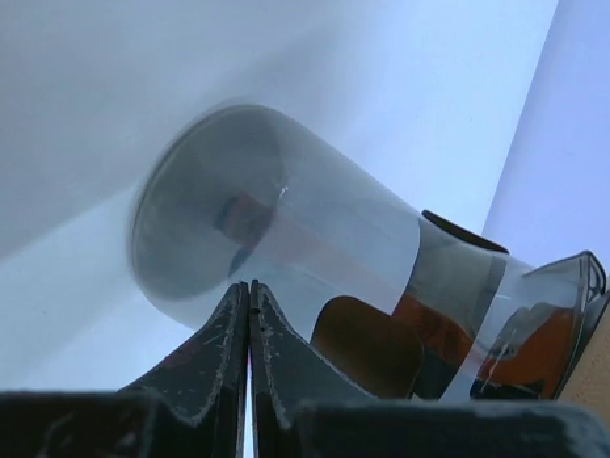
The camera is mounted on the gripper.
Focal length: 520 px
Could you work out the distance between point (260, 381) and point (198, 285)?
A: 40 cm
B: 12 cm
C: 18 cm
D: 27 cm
B: 12 cm
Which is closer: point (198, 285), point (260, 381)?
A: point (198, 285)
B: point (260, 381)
B: point (260, 381)
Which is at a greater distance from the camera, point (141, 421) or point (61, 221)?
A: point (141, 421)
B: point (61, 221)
B: point (61, 221)
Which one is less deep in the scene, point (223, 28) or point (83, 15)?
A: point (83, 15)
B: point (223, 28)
A: point (83, 15)
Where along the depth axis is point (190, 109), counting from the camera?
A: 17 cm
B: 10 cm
A: 17 cm
